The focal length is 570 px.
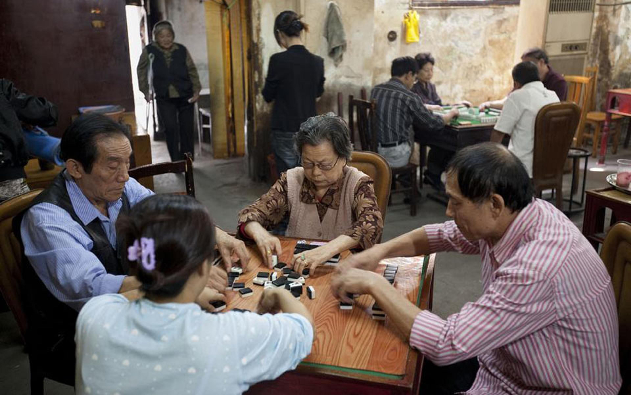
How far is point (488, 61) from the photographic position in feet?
23.2

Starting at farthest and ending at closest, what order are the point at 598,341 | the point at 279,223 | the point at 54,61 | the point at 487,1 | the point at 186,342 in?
the point at 487,1 > the point at 54,61 > the point at 279,223 > the point at 598,341 > the point at 186,342

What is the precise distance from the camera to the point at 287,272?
212 centimetres

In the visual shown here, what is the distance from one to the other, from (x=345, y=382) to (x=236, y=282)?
67 centimetres

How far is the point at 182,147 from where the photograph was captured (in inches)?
257

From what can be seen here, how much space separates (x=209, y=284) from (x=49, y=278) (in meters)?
0.53

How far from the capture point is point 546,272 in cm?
152

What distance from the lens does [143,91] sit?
6.29 meters

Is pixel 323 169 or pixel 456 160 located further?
pixel 323 169

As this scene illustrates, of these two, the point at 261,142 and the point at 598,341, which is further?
the point at 261,142

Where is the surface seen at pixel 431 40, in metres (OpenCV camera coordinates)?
(1.37, -1.85, 6.72)

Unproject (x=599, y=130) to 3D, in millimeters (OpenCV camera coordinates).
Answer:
(3578, -838, 7152)

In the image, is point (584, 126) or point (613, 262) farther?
point (584, 126)

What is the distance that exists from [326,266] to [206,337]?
996mm

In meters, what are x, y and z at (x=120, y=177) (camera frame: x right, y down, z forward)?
(-0.72, -0.07, 2.09)

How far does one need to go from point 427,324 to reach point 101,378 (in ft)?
2.84

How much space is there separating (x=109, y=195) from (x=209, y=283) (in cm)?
52

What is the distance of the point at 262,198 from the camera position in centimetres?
264

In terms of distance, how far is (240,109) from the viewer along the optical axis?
6742mm

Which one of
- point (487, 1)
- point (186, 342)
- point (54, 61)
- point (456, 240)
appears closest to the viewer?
point (186, 342)

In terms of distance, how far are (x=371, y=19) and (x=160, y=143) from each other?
3.63 m

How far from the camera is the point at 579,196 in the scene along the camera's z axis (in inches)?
222

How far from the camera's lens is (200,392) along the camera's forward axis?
123cm
